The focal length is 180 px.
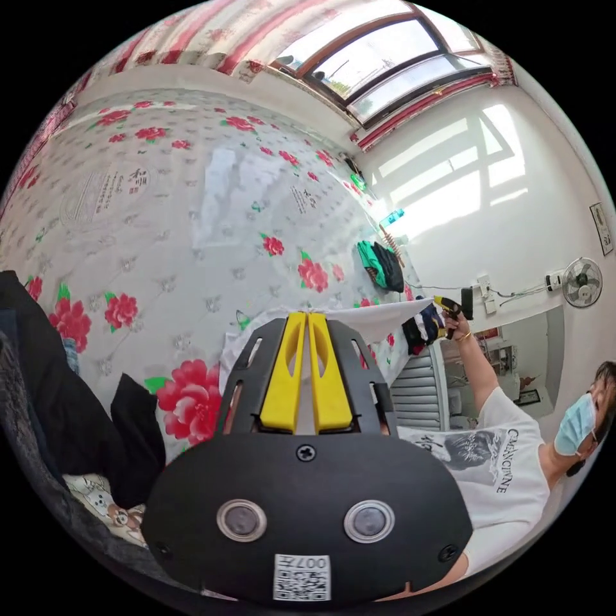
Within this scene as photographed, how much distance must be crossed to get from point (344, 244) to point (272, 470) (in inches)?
35.68

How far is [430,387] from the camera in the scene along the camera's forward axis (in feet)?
4.570

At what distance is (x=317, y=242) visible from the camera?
702 millimetres

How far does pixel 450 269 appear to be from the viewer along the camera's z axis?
1.195 metres

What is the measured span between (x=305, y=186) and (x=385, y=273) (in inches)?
23.68

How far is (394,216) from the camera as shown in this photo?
126.0cm

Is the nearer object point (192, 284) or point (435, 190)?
point (192, 284)

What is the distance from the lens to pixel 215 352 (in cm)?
35.1

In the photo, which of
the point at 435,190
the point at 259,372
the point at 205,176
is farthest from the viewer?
the point at 435,190

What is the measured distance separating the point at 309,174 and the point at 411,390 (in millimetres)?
1964

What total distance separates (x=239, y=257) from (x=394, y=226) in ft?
4.961

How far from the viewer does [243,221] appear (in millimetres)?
490

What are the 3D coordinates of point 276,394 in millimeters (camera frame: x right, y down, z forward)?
(-14, 33, 69)

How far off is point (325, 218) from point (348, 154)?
145.8 centimetres

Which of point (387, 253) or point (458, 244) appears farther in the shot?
point (458, 244)

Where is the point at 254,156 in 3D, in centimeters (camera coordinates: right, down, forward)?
(-25.5, -70.5, 60.6)

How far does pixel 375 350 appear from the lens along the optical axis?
0.744m

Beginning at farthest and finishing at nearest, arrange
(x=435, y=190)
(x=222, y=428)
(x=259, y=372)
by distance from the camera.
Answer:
(x=435, y=190), (x=259, y=372), (x=222, y=428)

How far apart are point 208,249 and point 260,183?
395 millimetres

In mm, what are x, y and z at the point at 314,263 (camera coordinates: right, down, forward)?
(11, -184, 647)

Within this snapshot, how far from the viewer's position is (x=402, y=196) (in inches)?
52.28

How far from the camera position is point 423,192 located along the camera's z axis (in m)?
1.183
